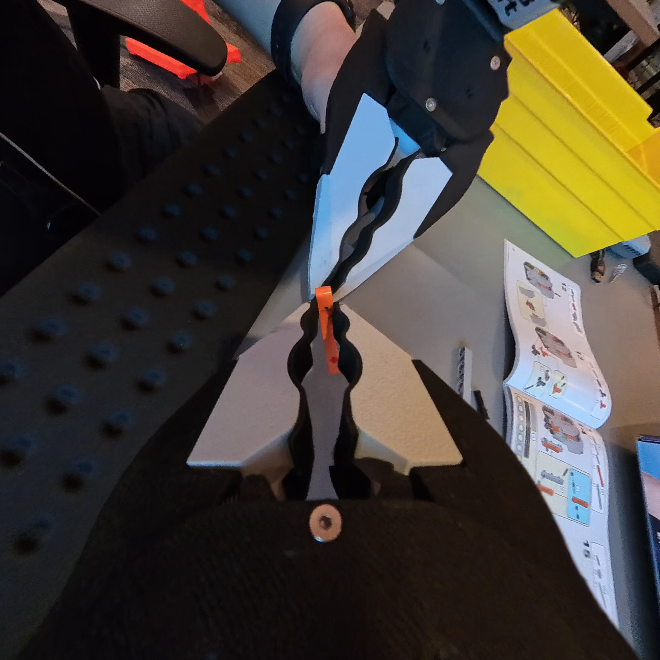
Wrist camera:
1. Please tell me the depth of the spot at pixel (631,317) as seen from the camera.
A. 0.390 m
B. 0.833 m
A
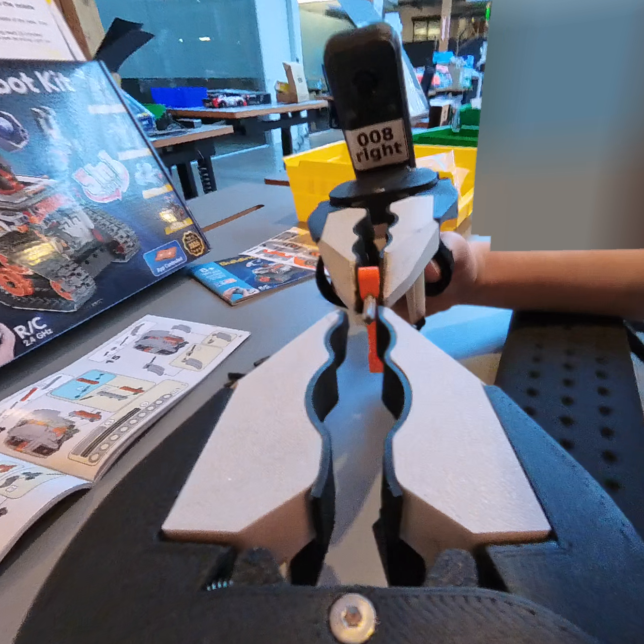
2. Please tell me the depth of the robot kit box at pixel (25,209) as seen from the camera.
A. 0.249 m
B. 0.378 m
B
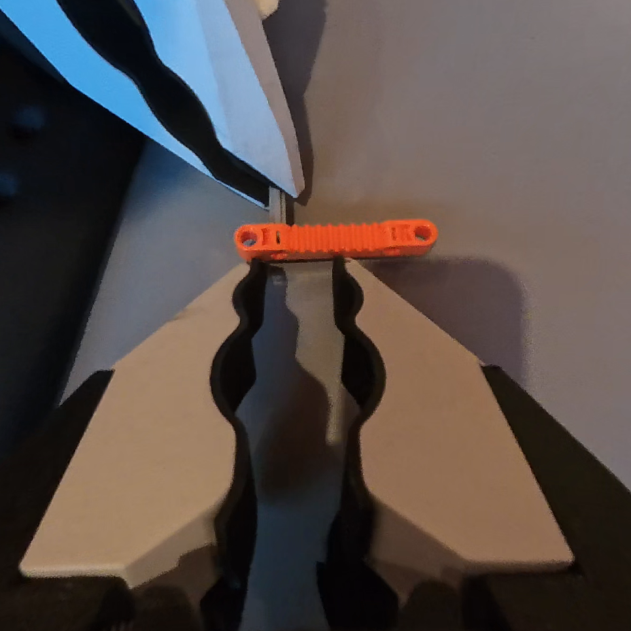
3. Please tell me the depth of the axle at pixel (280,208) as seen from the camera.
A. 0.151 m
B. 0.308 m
A
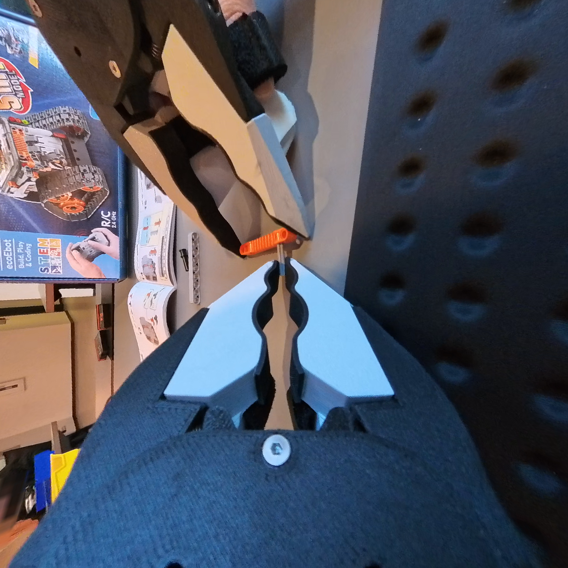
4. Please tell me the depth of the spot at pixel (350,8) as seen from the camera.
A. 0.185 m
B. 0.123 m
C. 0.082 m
B
